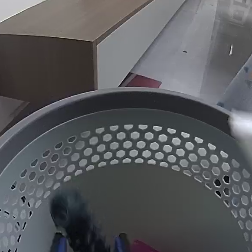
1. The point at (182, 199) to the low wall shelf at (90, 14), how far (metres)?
Roughly 0.559 m.
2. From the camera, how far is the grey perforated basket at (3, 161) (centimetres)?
Somewhere near 19.2 cm.
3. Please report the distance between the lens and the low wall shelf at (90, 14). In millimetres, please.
The depth is 670 mm.
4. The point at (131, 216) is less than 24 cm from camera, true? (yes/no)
no
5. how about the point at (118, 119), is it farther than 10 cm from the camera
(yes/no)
yes
